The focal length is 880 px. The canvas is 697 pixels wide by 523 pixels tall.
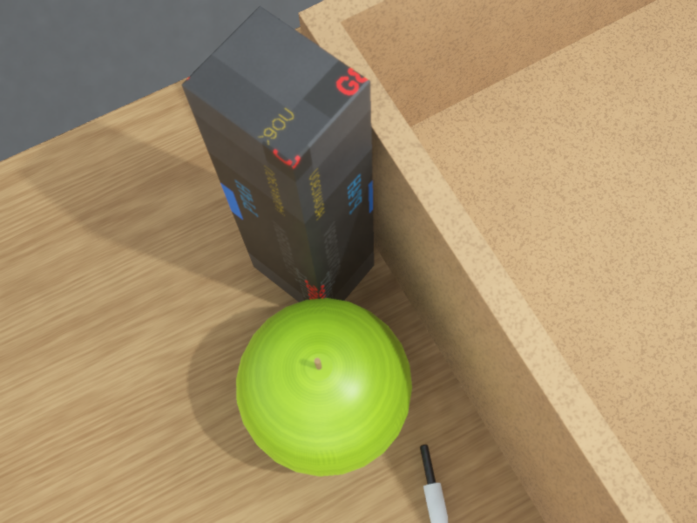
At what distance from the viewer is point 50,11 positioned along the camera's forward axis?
84.0cm

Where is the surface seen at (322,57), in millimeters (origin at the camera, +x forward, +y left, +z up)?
(280, 8, 65)

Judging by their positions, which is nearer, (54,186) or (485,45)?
(485,45)

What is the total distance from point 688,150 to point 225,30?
65.8cm

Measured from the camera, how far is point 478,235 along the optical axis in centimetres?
31.1

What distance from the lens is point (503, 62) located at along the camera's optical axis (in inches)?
17.72

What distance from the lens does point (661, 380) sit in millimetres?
409

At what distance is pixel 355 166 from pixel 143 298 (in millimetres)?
166

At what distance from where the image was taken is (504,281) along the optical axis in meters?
0.305

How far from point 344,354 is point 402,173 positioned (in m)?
0.078

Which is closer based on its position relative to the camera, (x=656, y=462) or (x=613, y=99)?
(x=656, y=462)

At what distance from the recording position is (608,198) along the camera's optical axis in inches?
17.38

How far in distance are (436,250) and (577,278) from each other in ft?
0.412

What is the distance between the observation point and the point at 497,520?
0.392 metres

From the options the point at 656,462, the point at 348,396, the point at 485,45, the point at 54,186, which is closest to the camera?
the point at 348,396

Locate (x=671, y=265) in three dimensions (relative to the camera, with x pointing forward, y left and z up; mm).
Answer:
(428, -158, -2)

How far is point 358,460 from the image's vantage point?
35.9 cm

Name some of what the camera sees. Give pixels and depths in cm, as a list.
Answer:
- box [290, 154]: 26.8 cm
- plug [433, 490]: 39.0 cm
